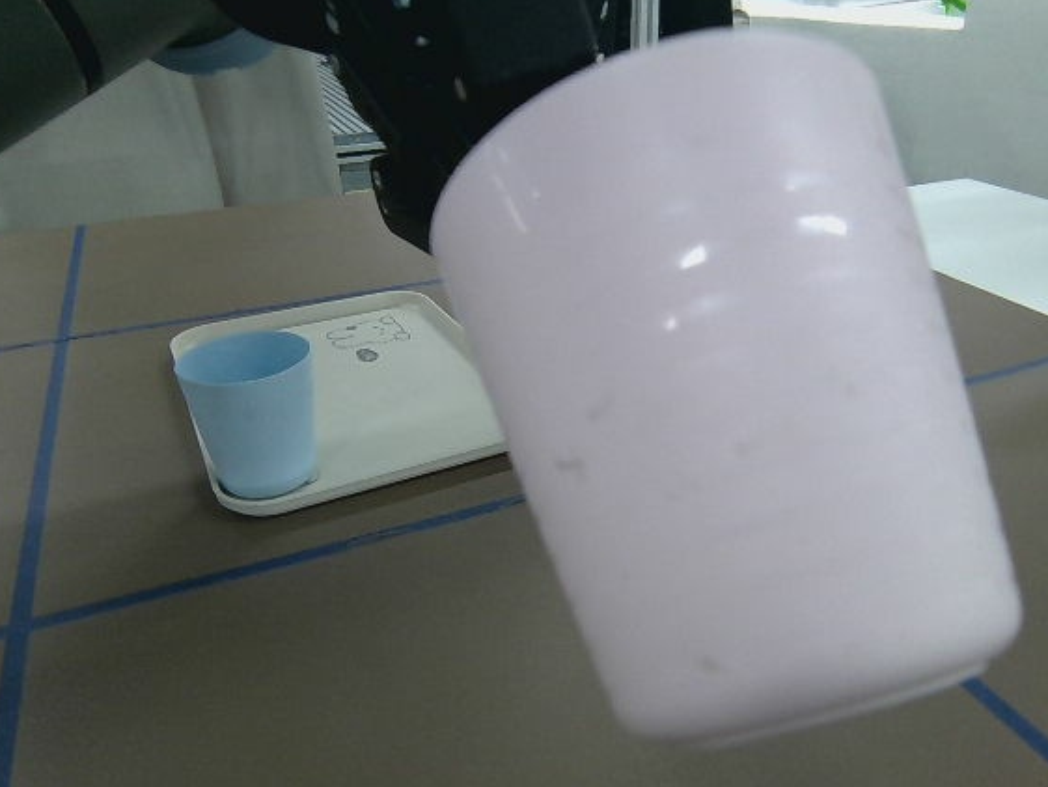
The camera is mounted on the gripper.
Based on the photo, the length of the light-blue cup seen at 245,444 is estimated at 98 millimetres.
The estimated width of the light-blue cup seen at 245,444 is 64 millimetres.
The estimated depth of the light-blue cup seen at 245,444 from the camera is 493 millimetres.
